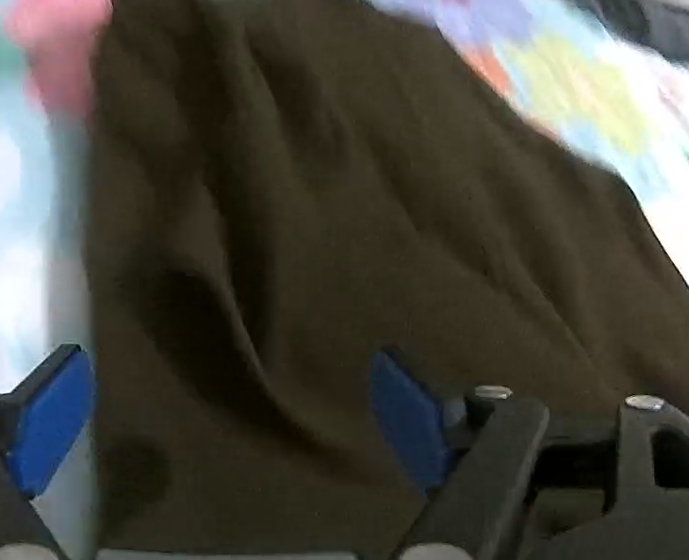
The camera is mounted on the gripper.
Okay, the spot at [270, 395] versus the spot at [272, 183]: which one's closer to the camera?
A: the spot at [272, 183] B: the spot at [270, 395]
B
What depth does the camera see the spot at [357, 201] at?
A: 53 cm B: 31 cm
B
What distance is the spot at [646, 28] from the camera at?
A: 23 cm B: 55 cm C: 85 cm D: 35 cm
B
